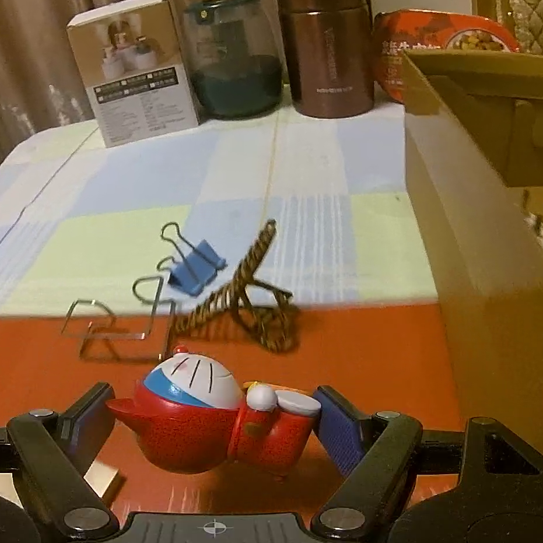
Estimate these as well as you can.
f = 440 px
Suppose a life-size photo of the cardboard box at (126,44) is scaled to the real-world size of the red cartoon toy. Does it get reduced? yes
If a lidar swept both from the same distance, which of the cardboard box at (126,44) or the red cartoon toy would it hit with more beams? the cardboard box
